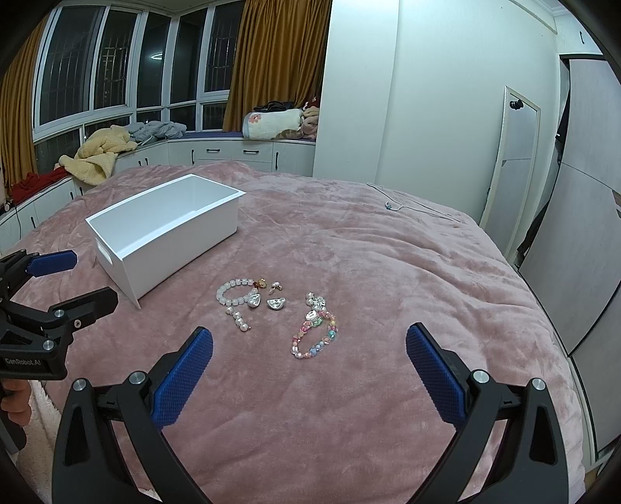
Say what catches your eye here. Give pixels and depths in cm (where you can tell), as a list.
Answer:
- thin necklace [390, 206]
- pastel bead bracelet [315, 334]
- empty white box [183, 229]: 35.1 cm
- white bead bracelet [232, 292]
- short pearl string [239, 321]

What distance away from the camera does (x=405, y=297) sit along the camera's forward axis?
0.398 meters

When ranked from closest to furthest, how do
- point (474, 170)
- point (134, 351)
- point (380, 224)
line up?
point (134, 351) < point (380, 224) < point (474, 170)

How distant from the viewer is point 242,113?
1914mm

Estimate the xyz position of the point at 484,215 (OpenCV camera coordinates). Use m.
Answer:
(1.203, -0.295, 1.318)

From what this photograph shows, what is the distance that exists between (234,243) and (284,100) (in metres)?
2.010

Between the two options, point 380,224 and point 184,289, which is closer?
point 184,289

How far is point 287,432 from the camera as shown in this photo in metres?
0.211

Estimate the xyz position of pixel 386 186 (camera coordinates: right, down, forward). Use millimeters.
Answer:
(473, -446, 1398)

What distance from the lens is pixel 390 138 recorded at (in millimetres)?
1229

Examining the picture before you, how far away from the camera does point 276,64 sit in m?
1.675

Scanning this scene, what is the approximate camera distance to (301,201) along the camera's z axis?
69.3cm

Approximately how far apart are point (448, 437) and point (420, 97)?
59.86 inches

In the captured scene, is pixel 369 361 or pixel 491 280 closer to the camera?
pixel 369 361

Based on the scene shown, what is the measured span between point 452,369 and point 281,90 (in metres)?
2.414

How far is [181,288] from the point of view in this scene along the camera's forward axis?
35.7cm

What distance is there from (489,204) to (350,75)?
1224mm

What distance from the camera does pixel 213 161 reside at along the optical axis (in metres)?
1.784
